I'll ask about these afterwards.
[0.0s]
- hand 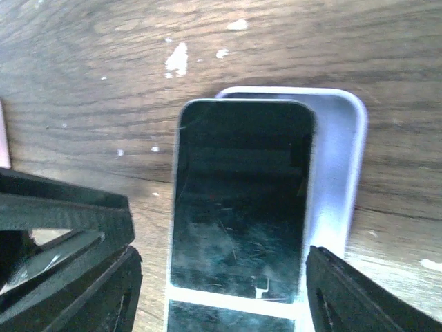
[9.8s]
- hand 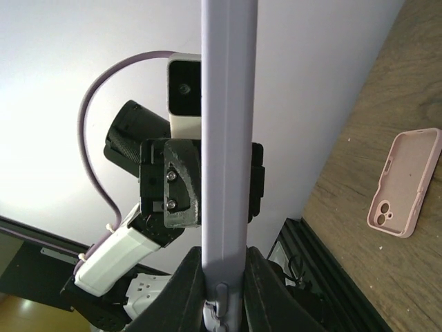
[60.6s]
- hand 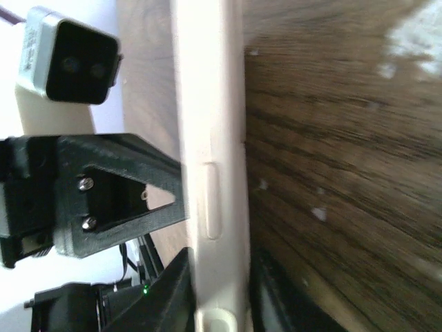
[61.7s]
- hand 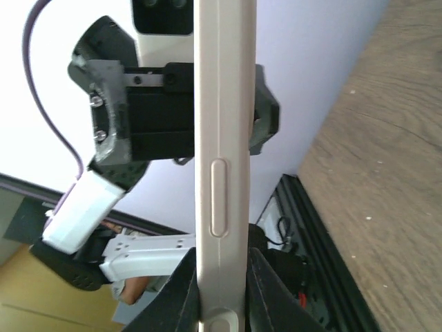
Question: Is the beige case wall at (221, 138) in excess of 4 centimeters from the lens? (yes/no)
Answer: yes

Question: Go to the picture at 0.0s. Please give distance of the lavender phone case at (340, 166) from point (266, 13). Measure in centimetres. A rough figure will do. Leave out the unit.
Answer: 9

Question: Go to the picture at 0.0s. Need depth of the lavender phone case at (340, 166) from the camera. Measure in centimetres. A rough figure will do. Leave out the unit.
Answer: 13

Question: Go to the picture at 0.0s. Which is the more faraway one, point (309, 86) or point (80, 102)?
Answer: point (80, 102)

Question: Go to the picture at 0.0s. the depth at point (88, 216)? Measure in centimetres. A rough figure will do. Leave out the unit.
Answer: 12

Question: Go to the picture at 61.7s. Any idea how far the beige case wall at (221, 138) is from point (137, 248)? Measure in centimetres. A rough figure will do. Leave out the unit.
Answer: 41

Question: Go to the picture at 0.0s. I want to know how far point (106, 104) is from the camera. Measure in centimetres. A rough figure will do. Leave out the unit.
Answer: 20

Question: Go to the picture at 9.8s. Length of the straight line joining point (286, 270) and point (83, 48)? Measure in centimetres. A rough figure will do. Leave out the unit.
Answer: 70

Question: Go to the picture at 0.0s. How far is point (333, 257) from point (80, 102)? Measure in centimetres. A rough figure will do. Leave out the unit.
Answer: 21

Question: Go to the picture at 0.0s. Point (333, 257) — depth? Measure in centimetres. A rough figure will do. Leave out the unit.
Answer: 8

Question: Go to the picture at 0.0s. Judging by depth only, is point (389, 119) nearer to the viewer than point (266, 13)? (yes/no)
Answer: yes

